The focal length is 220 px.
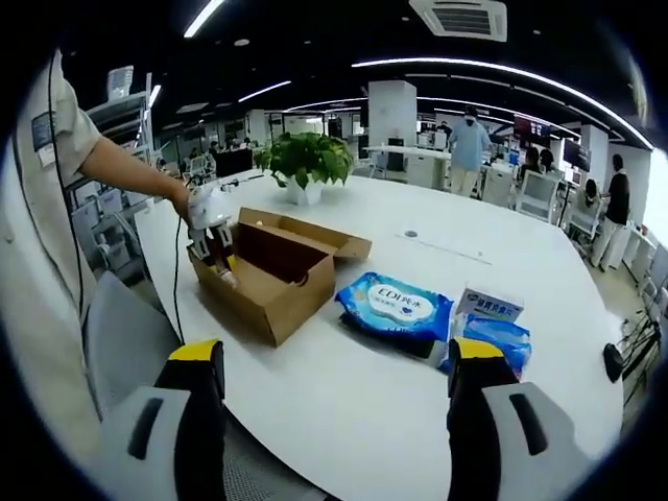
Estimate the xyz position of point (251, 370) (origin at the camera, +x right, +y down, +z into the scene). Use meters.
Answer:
(-0.122, 0.179, 0.267)

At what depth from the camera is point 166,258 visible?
540 mm

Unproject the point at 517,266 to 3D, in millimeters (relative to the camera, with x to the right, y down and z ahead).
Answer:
(489, 54, 441)

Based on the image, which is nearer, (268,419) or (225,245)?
(268,419)

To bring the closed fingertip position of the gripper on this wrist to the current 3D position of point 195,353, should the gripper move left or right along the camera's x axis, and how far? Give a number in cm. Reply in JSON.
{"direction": "left", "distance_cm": 7.9}

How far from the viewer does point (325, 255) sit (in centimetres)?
37.4

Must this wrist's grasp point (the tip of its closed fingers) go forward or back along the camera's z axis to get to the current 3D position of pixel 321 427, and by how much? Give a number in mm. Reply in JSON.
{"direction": "forward", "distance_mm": 69}

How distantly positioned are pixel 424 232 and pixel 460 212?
283mm

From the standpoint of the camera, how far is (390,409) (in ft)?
0.70

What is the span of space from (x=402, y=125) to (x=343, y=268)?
219.13 inches

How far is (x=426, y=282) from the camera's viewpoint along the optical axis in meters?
0.43

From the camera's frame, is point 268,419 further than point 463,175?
No

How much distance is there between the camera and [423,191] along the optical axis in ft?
3.29

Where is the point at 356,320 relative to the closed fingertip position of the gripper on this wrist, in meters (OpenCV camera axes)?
(0.021, 0.057, 0.189)

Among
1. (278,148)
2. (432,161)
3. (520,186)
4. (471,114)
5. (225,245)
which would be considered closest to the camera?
(225,245)

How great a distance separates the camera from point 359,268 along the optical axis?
482 mm

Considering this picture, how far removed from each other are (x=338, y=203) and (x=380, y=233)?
0.970 ft

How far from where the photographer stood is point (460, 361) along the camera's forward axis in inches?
3.08

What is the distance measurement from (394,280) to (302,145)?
0.56m

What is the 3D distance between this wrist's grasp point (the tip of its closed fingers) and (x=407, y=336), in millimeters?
185

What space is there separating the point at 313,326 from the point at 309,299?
4.7 centimetres

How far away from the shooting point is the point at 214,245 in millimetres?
415

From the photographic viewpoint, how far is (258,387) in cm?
24.2

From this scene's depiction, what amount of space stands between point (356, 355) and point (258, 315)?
151 mm

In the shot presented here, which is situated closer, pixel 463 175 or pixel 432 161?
pixel 463 175

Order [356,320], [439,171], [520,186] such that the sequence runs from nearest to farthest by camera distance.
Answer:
1. [356,320]
2. [520,186]
3. [439,171]

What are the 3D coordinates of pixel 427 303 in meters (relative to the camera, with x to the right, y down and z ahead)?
(0.148, 0.091, 0.324)
